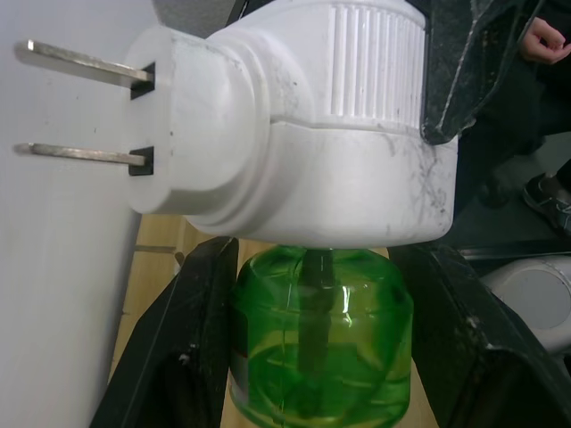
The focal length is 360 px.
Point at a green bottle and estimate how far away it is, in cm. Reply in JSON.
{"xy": [322, 316], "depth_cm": 6.4}
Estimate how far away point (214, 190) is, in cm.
6.0
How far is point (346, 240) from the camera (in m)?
0.06
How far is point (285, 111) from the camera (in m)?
0.06
